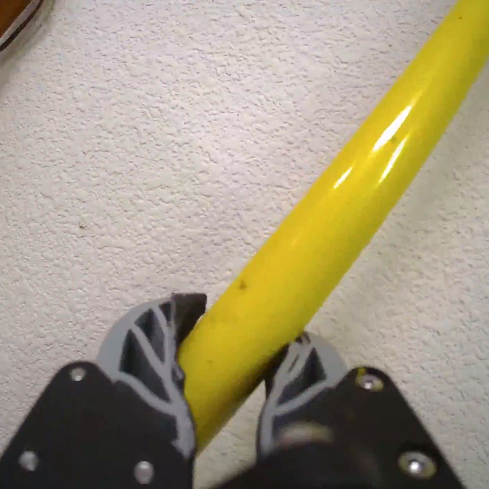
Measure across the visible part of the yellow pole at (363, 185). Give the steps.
Physical size ≈ 2.3 cm
Opposite edges: (332, 161), (391, 208)
Apparent size = √((391 - 332)² + (208 - 161)²) = 75 px
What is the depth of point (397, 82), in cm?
11.0
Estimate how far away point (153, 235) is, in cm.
17.8
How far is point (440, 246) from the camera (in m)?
0.15
